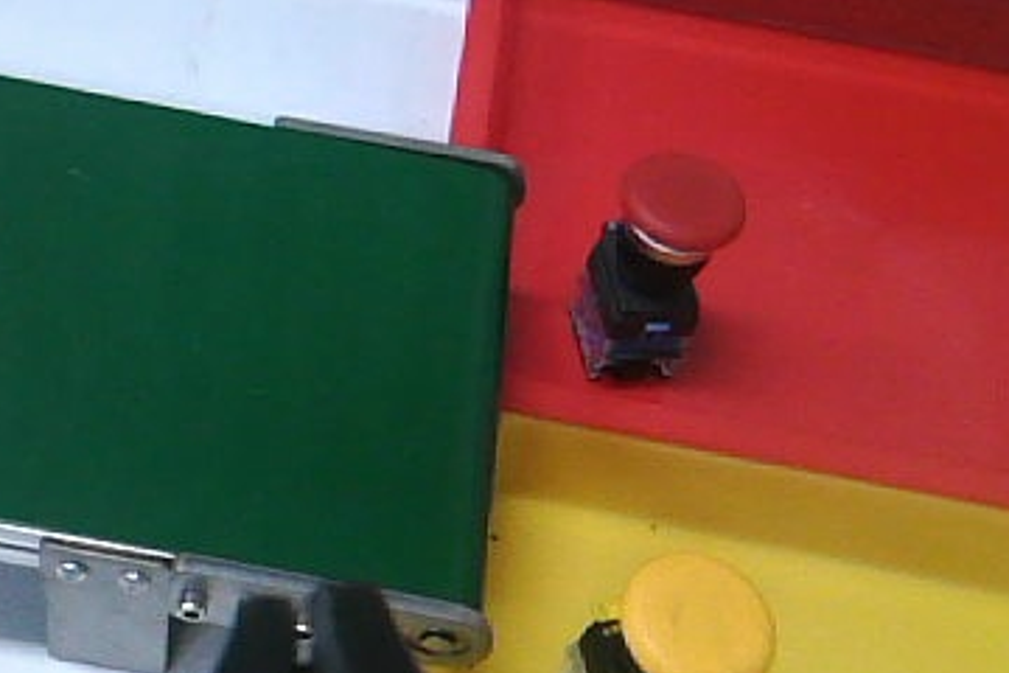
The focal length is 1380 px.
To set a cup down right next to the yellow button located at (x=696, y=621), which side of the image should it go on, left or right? right
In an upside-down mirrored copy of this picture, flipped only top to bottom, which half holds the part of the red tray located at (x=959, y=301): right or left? right
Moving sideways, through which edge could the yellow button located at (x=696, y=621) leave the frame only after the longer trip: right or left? left
